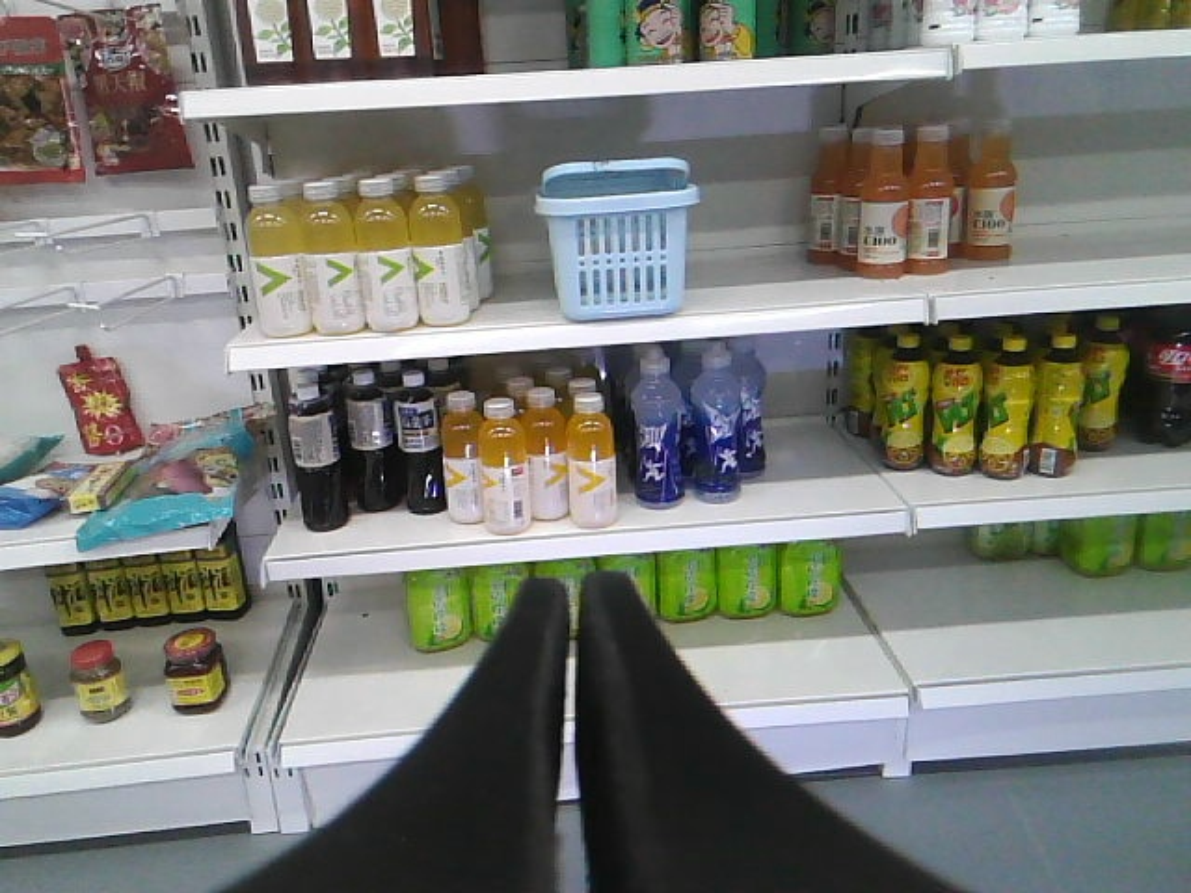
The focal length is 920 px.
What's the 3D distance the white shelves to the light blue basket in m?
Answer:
Best guess: 0.67 metres.
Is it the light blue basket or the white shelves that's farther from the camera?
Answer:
The white shelves is more distant.
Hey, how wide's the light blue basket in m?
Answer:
Best guess: 0.17 metres.
